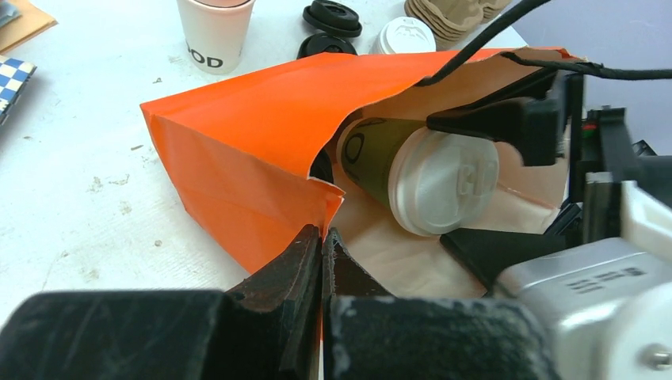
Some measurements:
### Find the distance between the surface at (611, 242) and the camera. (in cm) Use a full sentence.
The z-distance from the camera to the surface at (611, 242) is 10.2 centimeters.

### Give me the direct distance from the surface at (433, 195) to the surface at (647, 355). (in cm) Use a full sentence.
The Euclidean distance from the surface at (433, 195) to the surface at (647, 355) measures 16.5 centimeters.

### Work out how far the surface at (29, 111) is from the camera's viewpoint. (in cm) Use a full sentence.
In camera coordinates, the surface at (29, 111) has a depth of 34.7 centimeters.

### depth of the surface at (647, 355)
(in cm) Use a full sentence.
Relative to the camera, the surface at (647, 355) sits at a depth of 7.3 centimeters.

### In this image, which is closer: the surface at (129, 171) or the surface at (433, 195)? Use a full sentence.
Comparing the surface at (129, 171) with the surface at (433, 195), the nearer to the camera is the surface at (433, 195).

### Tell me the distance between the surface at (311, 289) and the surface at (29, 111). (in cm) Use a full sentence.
The estimated distance from the surface at (29, 111) to the surface at (311, 289) is 41.3 centimeters.

